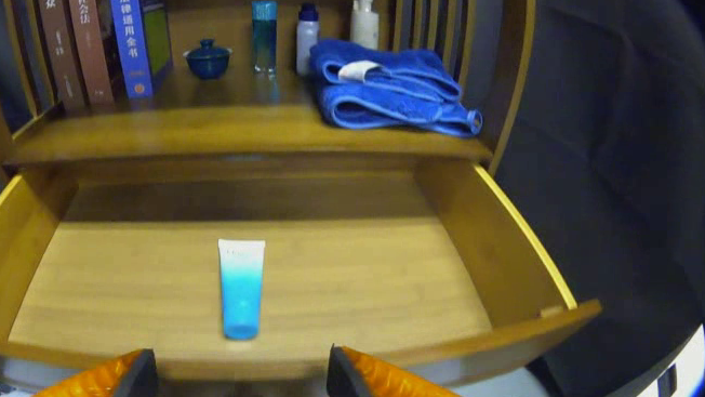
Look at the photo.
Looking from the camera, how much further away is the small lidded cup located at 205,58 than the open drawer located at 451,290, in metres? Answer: 0.071
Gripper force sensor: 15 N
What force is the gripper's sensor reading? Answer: 15 N
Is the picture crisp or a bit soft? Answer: A bit soft
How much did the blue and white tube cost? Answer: I can't tell the tube's price from the photo.
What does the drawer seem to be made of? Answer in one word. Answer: Wood
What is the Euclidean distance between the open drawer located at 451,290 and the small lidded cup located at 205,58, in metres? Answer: 0.494
